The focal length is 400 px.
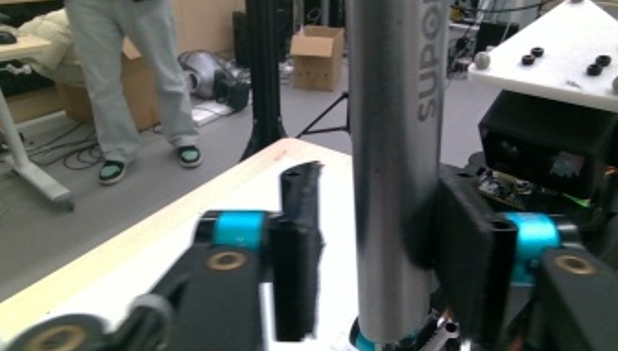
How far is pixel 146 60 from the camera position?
1660mm

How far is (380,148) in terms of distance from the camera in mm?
79

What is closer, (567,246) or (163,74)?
(567,246)

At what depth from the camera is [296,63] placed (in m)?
2.721

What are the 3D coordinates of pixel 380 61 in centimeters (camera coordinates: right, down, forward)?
(1.3, -2.1, 7.3)

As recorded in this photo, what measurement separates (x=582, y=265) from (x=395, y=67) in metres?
0.046

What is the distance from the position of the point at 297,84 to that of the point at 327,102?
0.337 metres

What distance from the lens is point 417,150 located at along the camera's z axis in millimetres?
79

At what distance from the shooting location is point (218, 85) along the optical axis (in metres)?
2.437

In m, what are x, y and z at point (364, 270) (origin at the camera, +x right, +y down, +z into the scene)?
(0.015, 0.026, 0.107)

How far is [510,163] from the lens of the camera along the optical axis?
0.485ft

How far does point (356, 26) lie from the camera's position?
2.89 inches

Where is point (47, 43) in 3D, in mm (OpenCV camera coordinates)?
(-828, -419, 1311)

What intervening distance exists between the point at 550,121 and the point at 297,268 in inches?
4.18

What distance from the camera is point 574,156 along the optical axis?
0.124 meters

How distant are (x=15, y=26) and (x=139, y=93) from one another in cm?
67.8

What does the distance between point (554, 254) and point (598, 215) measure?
9.9 centimetres

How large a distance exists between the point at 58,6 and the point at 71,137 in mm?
714

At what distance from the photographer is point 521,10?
2995mm

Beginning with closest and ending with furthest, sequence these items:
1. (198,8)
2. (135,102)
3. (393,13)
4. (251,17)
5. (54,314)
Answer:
(393,13)
(54,314)
(251,17)
(135,102)
(198,8)

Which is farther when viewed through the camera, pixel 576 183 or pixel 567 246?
pixel 576 183

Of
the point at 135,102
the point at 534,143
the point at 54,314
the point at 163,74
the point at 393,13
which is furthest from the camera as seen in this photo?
the point at 135,102

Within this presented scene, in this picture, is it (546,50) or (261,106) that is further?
(261,106)
